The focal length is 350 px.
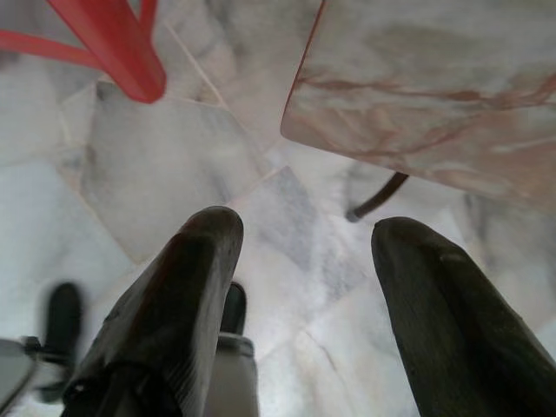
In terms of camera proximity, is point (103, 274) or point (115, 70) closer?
point (115, 70)

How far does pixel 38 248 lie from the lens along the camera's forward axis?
0.619 meters

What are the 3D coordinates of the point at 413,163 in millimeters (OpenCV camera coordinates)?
(160, -48, 414)

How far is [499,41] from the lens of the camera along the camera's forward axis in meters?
0.198

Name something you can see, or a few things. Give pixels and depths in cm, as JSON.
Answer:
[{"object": "stool leg", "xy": [116, 48], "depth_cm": 48.9}]

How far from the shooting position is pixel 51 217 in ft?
2.048

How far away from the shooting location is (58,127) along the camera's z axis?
2.079 ft

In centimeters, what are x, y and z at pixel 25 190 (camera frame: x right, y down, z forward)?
(-45.0, -2.4, 62.1)

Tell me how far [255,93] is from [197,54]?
134mm

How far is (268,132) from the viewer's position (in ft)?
2.255

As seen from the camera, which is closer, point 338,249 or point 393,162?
point 393,162

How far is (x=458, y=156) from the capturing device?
0.366 metres

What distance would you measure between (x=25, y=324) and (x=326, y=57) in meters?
0.675

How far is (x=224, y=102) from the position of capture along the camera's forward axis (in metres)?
0.679

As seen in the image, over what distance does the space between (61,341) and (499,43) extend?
0.700 m

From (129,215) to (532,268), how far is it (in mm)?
860

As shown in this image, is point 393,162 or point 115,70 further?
point 115,70

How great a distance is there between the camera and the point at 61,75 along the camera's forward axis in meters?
0.639
